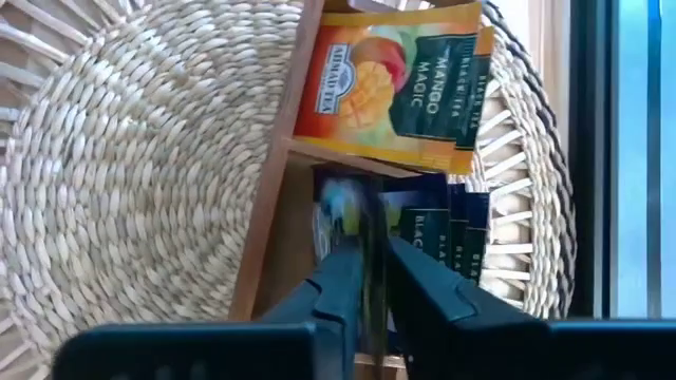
Find the depth of point column 383, row 97. Roughly is fine.

14 centimetres.

From the camera, how far is point column 55, row 272? Roughly is fine.

16 centimetres.

From this vantage point, how far off is point column 36, row 342? Roughly is fine.

15 centimetres.

